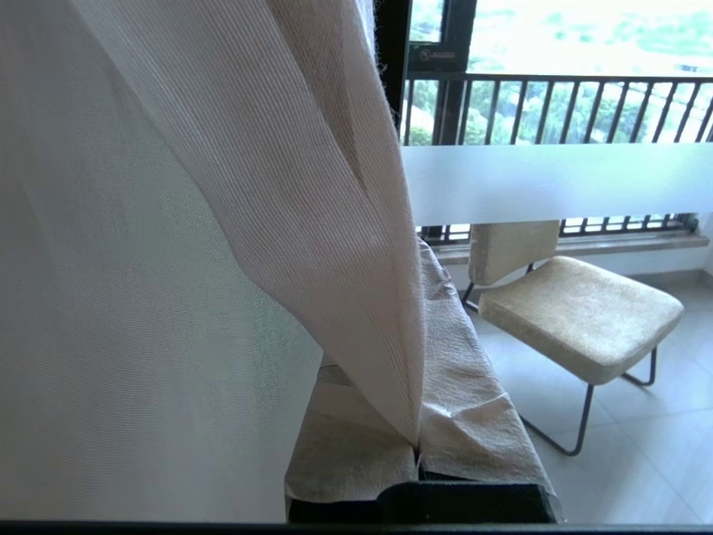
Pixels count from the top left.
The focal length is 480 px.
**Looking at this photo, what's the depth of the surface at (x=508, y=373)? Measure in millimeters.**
1920 mm.

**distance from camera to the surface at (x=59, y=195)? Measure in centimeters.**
28.0 cm.

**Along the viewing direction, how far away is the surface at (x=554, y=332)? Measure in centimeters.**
155.8 cm.

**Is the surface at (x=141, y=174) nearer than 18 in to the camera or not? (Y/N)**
Y.

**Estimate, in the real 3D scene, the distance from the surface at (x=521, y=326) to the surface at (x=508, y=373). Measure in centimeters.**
37.2 cm.

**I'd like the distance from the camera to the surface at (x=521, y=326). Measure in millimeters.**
1626 mm.

